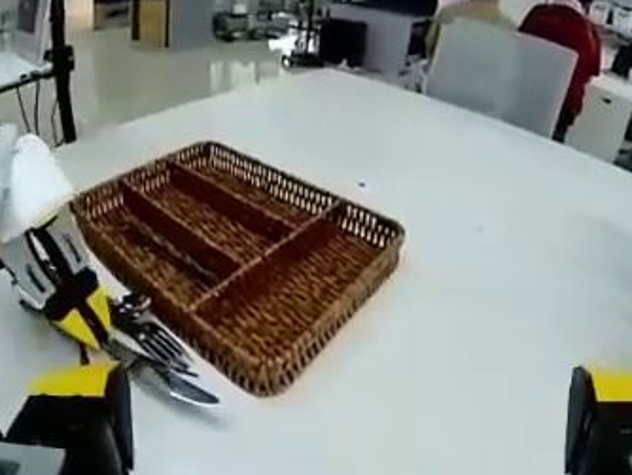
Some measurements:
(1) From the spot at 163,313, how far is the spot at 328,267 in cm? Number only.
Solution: 19.6
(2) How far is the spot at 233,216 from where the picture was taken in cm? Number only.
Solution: 51.5
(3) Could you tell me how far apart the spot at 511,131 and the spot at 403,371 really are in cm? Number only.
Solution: 84.9
